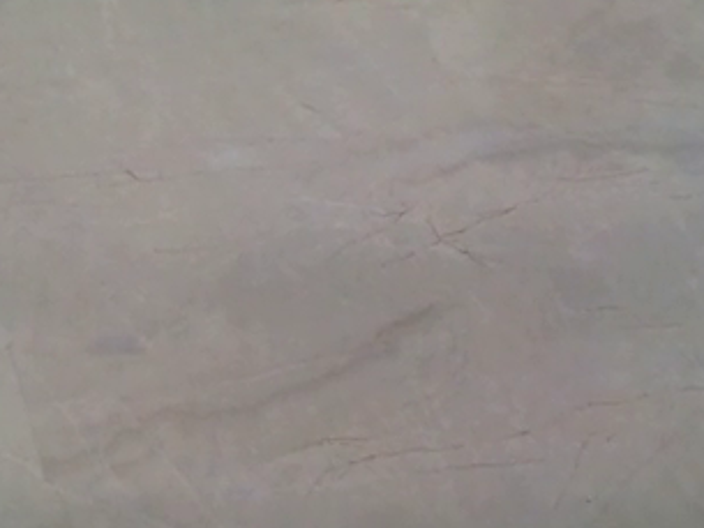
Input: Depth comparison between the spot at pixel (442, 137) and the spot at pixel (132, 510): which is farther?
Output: The spot at pixel (442, 137).
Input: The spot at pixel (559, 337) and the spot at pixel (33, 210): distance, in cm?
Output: 14.2 centimetres.
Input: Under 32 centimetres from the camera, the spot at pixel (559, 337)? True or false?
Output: True.
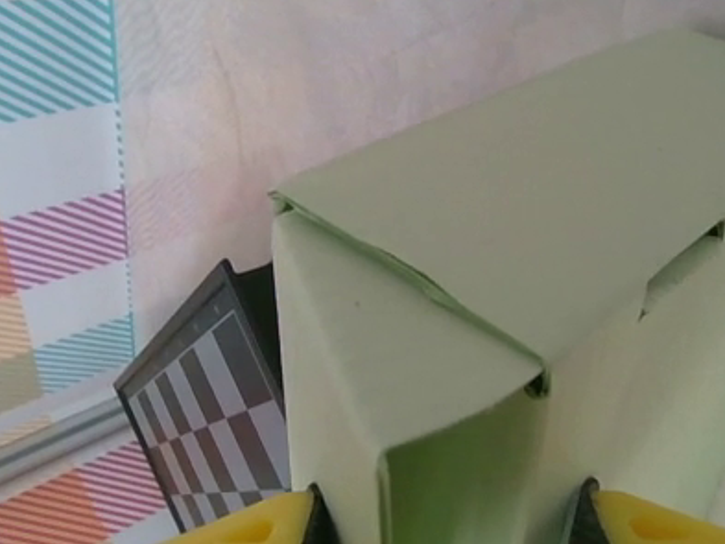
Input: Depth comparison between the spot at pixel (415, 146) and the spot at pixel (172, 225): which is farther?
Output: The spot at pixel (172, 225).
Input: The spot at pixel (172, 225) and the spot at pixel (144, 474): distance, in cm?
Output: 43.9 centimetres.
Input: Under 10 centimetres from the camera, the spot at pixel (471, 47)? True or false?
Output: False.
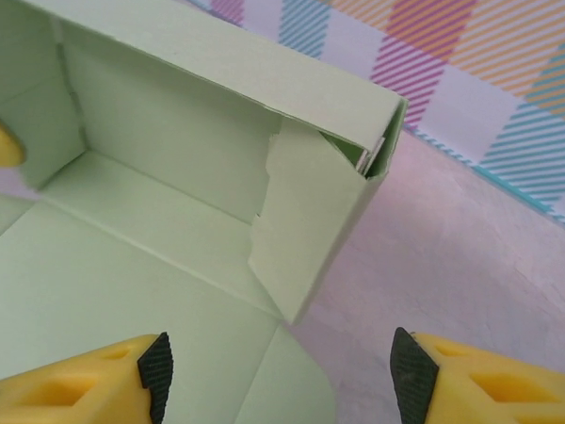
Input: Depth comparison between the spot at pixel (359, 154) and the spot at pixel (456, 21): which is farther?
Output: The spot at pixel (456, 21).
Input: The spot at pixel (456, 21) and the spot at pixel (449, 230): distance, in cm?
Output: 22.3 centimetres.
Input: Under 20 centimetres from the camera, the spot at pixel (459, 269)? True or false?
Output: False.
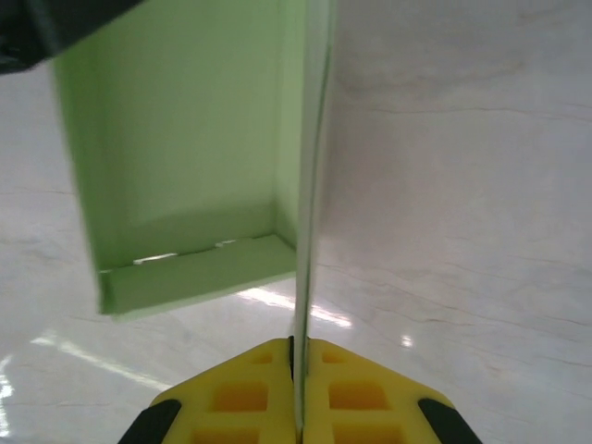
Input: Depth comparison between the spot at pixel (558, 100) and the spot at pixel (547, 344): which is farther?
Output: The spot at pixel (547, 344).
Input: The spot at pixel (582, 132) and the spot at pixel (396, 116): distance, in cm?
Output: 9.4 centimetres.
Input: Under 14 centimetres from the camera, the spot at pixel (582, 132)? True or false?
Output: False.
